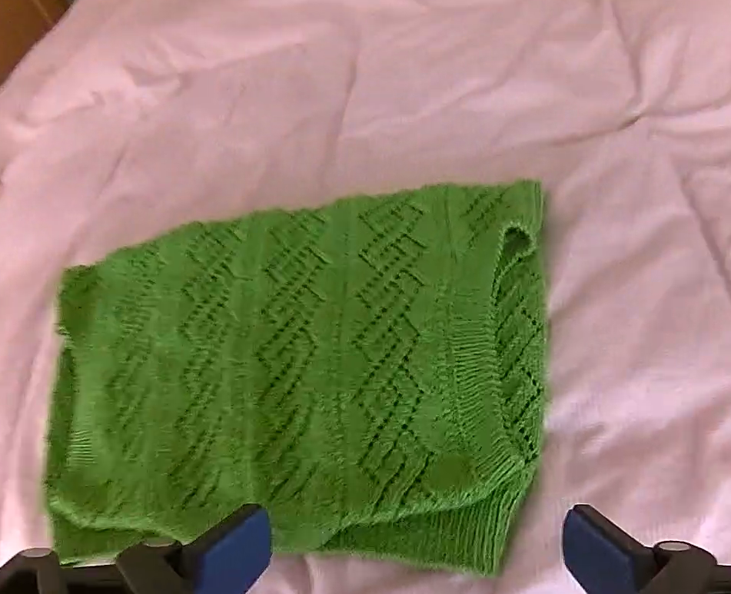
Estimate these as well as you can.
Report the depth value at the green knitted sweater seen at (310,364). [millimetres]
Estimated at 358 millimetres.
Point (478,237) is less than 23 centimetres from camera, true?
no
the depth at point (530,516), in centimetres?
29.8 centimetres or so.
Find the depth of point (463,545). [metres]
Approximately 0.296 metres.
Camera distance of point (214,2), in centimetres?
Roughly 81.5 centimetres from the viewpoint.
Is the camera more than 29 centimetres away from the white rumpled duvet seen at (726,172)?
yes
